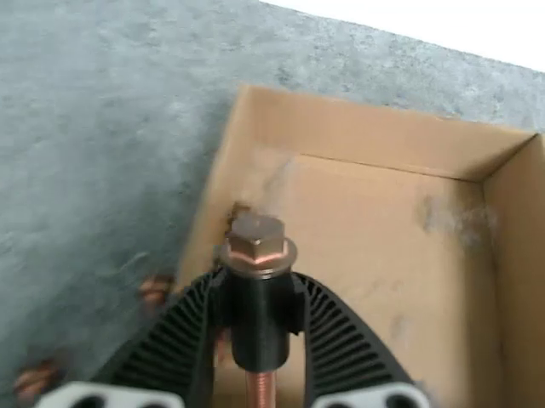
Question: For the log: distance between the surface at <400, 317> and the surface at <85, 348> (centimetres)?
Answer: About 15.5cm apart.

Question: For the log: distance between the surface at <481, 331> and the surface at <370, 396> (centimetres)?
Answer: About 15.1cm apart.

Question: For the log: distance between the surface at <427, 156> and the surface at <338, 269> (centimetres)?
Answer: About 8.5cm apart.

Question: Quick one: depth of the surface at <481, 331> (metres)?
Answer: Approximately 0.197m.

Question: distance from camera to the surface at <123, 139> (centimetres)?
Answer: Somewhere near 24.3cm.

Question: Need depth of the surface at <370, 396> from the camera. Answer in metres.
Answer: Depth: 0.075m.

